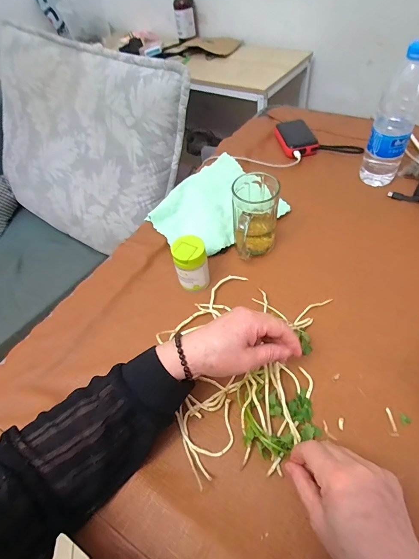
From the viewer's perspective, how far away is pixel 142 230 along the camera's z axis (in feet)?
1.958

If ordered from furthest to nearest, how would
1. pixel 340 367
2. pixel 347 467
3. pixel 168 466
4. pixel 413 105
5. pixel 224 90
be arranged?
pixel 224 90 > pixel 413 105 > pixel 340 367 > pixel 168 466 > pixel 347 467

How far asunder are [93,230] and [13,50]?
0.692 metres

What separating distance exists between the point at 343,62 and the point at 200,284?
1032 millimetres

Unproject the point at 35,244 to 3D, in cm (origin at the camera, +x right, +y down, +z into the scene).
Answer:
(-64.3, -12.7, 117.7)

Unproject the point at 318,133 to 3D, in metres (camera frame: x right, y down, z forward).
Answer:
(0.249, -0.333, 0.731)

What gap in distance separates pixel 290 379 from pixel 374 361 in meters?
0.115

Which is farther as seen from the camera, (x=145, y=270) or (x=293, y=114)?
(x=293, y=114)

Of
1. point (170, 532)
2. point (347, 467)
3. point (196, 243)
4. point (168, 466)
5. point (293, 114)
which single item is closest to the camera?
point (347, 467)

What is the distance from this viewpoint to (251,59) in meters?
1.079

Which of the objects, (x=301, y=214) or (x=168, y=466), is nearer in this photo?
(x=168, y=466)

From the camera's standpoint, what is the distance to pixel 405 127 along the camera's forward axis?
540 millimetres

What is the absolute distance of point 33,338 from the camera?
46.5 centimetres

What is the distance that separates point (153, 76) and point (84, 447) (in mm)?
892

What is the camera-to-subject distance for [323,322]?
0.454 metres

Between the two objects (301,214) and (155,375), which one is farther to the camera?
(301,214)

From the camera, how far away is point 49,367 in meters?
0.444

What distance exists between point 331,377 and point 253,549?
203mm

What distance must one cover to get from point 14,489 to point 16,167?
1.257m

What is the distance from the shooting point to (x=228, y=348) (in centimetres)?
31.9

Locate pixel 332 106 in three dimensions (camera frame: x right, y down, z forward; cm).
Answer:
(43.6, -61.1, 113.9)

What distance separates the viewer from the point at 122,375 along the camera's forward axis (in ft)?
1.069

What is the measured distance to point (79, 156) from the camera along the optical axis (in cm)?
104.1
